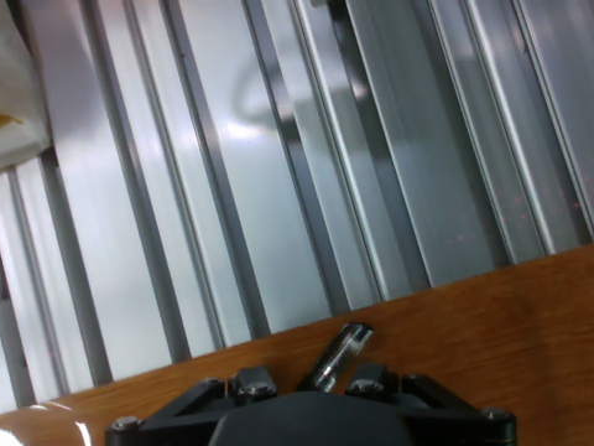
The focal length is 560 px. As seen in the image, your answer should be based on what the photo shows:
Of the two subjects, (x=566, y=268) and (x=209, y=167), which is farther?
(x=209, y=167)

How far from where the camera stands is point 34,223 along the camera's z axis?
28.4 cm

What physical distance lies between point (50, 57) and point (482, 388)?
0.264 metres

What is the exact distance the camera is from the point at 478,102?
0.868ft

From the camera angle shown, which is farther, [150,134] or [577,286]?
[150,134]

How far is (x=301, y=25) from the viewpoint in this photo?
0.905ft

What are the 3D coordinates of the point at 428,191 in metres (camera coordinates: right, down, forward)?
(0.063, -0.015, 0.264)

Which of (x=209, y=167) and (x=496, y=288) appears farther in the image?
(x=209, y=167)

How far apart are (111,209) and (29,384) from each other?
0.093 metres

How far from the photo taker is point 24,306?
282 mm

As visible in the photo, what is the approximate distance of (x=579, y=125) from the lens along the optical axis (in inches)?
10.19

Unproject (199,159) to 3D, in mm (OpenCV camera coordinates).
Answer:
(-48, -31, 277)

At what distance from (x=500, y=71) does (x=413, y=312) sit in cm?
12.2

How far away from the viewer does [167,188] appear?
0.278 meters

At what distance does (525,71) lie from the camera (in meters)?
0.263

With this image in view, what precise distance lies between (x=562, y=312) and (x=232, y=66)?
0.195 m

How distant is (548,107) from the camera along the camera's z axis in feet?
0.856

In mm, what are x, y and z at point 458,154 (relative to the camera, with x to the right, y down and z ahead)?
(77, -33, 264)

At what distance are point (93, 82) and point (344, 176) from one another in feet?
0.441

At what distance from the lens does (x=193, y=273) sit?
27.4 centimetres

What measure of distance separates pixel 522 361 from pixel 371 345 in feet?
0.224
